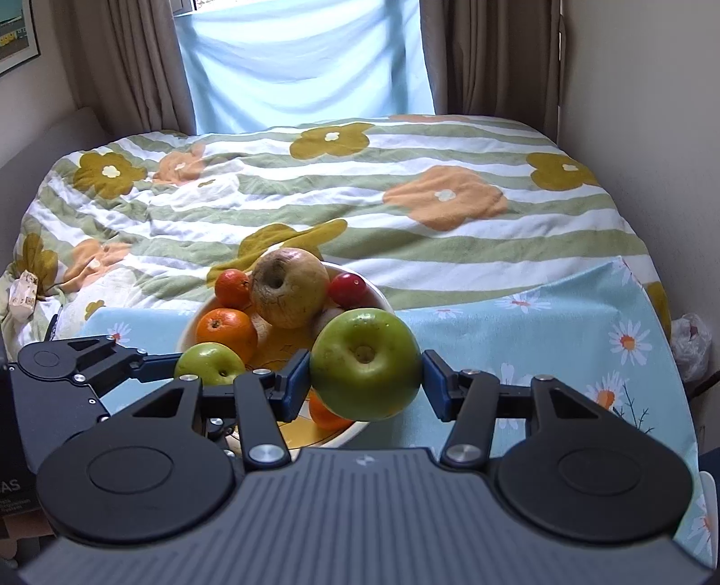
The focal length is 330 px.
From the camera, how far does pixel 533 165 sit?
83.5cm

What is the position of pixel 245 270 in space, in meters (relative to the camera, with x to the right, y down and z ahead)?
(-0.235, -0.012, 0.640)

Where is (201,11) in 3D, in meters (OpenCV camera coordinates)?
(-0.717, -1.174, 1.004)

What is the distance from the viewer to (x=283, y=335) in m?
0.30

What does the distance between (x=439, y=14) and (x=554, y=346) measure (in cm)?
123.9

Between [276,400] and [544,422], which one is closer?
[544,422]

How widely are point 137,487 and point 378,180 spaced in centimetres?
84.5

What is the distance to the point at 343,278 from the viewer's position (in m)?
0.28

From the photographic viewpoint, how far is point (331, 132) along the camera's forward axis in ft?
3.39

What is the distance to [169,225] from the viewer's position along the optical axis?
816mm

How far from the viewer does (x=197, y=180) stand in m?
0.97

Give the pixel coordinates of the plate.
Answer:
(380, 295)

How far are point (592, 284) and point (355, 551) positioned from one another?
0.38 m

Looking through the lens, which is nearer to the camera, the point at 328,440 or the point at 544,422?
the point at 544,422

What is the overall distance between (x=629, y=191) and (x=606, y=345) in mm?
805

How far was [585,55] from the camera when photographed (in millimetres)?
766

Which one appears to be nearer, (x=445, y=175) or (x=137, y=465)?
(x=137, y=465)

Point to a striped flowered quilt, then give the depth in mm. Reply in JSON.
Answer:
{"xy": [360, 203], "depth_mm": 767}

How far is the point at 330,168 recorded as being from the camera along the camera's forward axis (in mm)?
885
